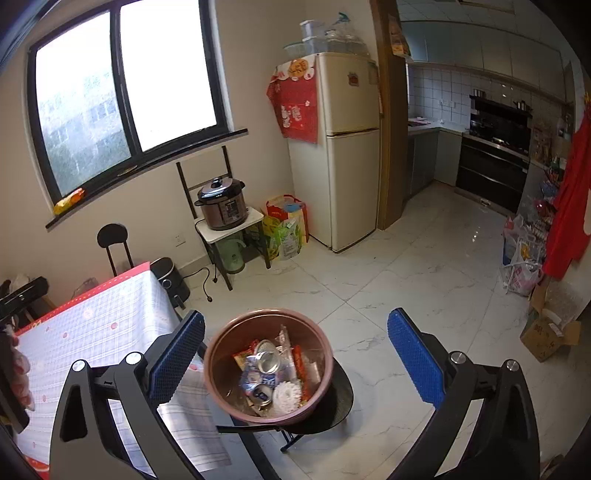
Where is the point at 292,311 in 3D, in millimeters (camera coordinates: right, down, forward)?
(-4, 146, 488)

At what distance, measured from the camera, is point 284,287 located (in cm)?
149.3

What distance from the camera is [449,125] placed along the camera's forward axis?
2123 mm

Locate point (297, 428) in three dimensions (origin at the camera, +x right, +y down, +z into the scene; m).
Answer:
(0.008, 0.492, 0.467)

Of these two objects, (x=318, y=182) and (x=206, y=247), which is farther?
(x=206, y=247)

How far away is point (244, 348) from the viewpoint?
506mm

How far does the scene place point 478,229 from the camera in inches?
66.62

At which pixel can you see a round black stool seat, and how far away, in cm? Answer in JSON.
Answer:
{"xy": [342, 395], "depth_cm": 53.0}

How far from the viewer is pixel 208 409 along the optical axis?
0.35 metres

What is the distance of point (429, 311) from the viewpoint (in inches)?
45.67

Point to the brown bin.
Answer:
(318, 384)

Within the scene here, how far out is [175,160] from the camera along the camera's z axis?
126.5cm

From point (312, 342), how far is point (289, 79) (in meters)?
1.46

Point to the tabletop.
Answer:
[92, 325]

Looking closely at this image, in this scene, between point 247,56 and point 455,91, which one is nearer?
point 247,56

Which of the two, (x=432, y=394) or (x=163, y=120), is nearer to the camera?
(x=432, y=394)

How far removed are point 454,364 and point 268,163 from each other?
1779 mm

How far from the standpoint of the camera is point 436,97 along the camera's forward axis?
221.7cm

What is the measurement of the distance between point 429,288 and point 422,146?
1.62 meters

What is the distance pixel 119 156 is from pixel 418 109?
11.885 feet
